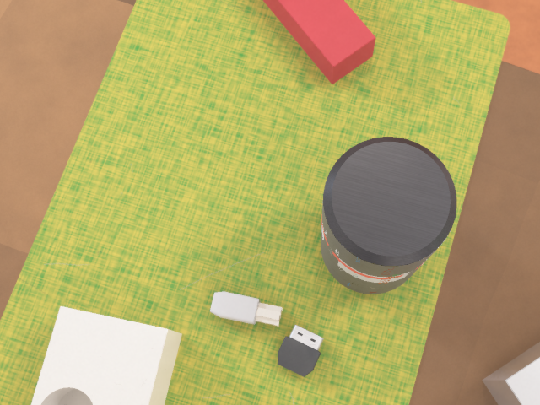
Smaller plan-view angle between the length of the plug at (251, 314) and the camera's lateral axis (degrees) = 13 deg
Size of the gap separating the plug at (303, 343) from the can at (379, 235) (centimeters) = 3.5 centimetres
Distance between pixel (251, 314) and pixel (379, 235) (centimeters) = 13.3 centimetres
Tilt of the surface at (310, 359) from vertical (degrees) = 89 deg
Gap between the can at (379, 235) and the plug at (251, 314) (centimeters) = 3.8 centimetres
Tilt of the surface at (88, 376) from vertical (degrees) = 90 deg
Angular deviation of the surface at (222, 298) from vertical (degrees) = 83 deg
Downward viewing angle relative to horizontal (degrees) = 75 deg
